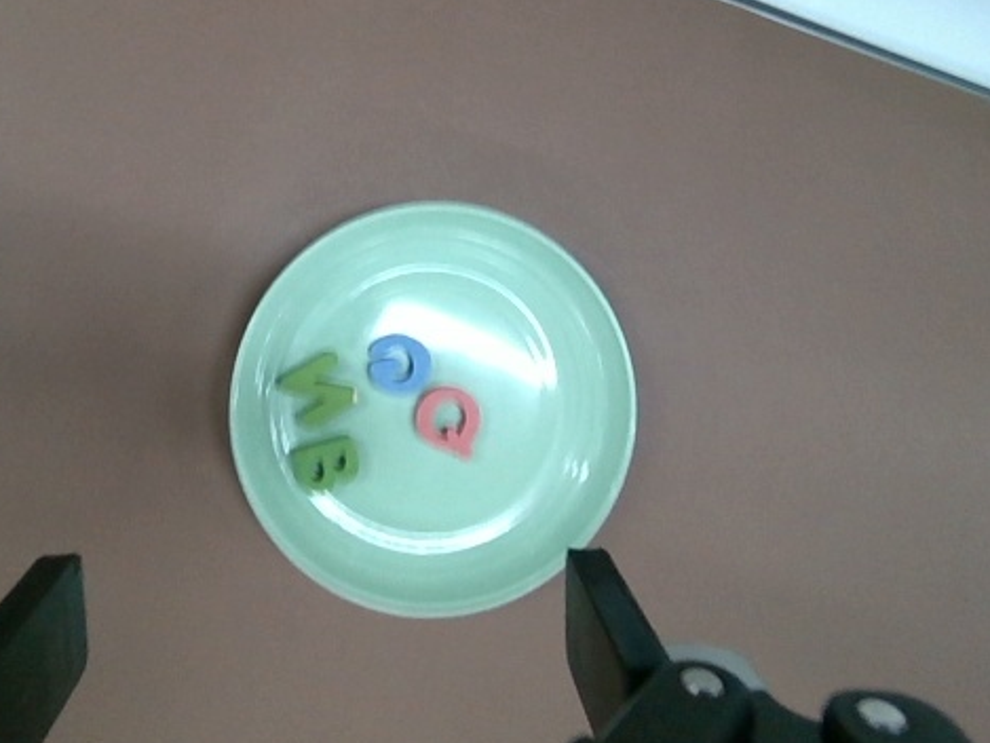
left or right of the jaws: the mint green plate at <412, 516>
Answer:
Right.
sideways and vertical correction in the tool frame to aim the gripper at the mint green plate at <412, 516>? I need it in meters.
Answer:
Right by 0.030m and down by 0.092m.
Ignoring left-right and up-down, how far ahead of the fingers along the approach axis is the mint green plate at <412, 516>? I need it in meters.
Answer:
0.234m.
